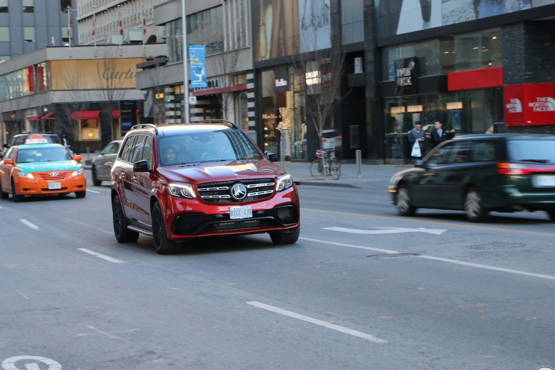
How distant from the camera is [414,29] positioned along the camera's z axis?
111ft

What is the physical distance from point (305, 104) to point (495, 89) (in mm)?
12072

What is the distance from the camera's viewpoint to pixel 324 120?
32831 millimetres

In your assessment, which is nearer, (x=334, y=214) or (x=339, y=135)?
(x=334, y=214)

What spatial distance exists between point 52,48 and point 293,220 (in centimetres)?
7197

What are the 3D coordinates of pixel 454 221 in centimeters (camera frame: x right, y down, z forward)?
(324, 66, 1515)

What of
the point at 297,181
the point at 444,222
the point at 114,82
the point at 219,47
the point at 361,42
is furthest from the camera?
the point at 114,82

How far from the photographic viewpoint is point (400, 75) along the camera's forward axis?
3489cm

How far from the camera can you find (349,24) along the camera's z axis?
38.3 meters

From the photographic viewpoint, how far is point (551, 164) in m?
14.3

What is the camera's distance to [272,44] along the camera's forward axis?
44.9 m

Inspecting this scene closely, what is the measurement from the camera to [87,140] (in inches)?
3095

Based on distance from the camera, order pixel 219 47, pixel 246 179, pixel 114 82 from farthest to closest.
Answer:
pixel 114 82, pixel 219 47, pixel 246 179

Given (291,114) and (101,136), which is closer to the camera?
(291,114)

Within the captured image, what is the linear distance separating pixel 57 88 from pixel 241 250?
2800 inches

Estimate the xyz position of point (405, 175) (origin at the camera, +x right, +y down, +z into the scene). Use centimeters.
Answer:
(260, -20, 1679)

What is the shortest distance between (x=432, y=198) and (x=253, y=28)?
107ft

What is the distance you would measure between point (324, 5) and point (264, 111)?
9025 mm

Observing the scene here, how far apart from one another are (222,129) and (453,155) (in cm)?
492

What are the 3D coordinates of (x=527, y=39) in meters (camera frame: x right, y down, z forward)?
(8.45, -4.92, 27.94)

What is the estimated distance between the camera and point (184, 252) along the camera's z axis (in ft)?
38.7

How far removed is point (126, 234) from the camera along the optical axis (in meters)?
13.2
